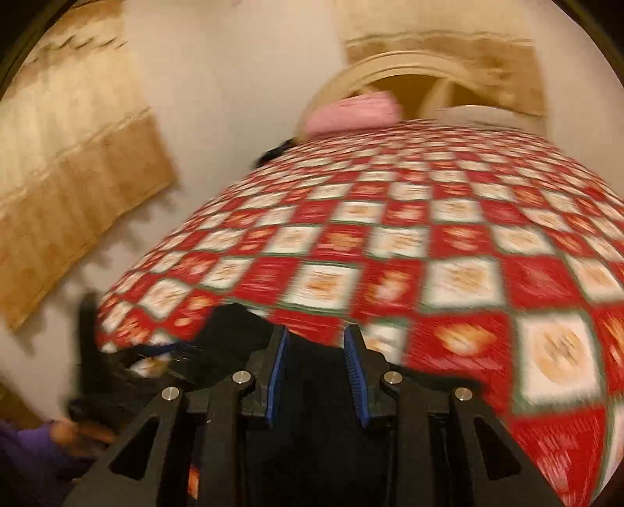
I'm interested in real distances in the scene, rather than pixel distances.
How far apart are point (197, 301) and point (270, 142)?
203.2 centimetres

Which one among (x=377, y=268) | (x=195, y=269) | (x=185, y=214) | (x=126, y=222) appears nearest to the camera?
(x=377, y=268)

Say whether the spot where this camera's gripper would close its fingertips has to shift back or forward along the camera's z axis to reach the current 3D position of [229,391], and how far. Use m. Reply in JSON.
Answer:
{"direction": "back", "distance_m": 0.061}

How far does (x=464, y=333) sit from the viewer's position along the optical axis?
0.550 feet

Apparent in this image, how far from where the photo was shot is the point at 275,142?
1957 mm

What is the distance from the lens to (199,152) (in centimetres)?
155.6

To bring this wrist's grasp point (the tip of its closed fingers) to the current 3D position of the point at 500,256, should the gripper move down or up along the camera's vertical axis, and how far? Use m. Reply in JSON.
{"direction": "up", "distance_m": 0.051}

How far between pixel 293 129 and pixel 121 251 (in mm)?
1640

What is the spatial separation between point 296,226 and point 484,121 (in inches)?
52.02

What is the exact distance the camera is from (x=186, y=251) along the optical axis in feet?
1.756

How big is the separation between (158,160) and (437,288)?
168.1cm

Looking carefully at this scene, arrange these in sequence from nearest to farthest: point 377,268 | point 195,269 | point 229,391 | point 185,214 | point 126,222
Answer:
point 229,391
point 377,268
point 195,269
point 126,222
point 185,214

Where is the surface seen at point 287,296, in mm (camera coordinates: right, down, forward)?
(-35, 37, 310)

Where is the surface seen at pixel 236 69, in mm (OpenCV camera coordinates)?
(-721, -1829, 1548)

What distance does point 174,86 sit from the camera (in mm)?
1186

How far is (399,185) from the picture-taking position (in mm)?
495

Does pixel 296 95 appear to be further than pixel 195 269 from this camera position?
Yes

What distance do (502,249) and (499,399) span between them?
0.199 m

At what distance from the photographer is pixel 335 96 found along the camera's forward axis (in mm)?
1463

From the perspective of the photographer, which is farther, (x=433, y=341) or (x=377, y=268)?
(x=377, y=268)

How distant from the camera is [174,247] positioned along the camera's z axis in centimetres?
58.7

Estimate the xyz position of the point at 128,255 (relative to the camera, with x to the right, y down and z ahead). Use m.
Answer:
(-1.192, -0.084, 1.193)

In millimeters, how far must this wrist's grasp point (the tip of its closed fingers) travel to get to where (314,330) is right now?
127

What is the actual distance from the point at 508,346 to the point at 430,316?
82 mm

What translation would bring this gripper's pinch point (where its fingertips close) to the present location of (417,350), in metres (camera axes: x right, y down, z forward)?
(0.084, 0.032, 0.050)

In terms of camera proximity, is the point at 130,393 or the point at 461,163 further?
the point at 461,163

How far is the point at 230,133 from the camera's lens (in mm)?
1779
